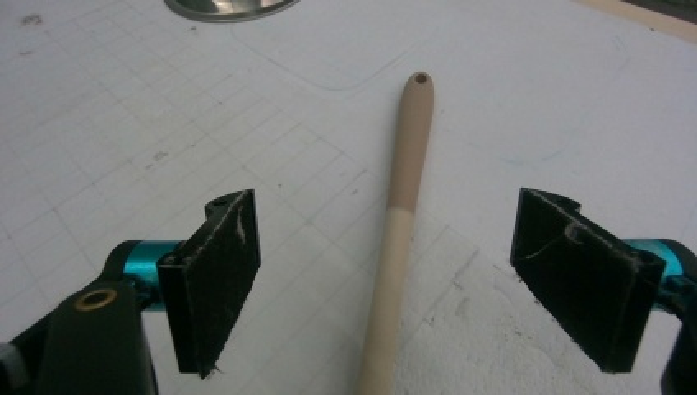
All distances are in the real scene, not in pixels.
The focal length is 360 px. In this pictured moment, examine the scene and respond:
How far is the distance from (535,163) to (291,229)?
0.491 ft

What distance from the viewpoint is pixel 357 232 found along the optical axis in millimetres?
192

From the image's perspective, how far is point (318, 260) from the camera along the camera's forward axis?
0.184m

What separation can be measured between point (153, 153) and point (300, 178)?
0.323 ft

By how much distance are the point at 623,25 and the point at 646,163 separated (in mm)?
152

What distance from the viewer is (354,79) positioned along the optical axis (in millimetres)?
263

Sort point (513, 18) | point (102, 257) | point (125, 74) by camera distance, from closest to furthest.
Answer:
point (102, 257) < point (125, 74) < point (513, 18)

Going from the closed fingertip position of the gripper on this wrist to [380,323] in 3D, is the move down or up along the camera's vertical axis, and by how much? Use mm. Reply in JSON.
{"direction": "down", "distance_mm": 50}

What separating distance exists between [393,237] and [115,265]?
0.125m

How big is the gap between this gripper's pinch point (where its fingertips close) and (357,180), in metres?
0.101

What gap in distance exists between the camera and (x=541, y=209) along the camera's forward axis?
3.40 inches

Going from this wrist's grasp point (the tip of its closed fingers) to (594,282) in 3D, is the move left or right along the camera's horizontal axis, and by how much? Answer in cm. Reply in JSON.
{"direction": "right", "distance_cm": 4.1}

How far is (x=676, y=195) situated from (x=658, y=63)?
126mm

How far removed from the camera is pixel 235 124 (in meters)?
0.241

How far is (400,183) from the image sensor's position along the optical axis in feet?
0.631

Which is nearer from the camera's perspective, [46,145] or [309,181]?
[309,181]

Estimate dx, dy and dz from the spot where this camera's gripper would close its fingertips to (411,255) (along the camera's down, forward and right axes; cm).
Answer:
(2.4, 7.1, 2.4)

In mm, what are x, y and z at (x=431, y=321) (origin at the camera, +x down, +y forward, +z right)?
(58, 165, 39)

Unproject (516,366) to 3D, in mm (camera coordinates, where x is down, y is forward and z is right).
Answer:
(73, 154, 73)

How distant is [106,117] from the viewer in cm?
24.9

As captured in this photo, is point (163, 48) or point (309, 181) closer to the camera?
point (309, 181)

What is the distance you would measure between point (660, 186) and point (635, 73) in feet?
0.345

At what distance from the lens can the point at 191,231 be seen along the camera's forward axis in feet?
0.642

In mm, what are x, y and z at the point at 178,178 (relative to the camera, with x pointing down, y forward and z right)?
(-11, 216, -103)

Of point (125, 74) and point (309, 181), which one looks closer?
point (309, 181)

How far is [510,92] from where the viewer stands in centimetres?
25.0

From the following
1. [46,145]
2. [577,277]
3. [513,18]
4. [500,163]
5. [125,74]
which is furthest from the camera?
[513,18]
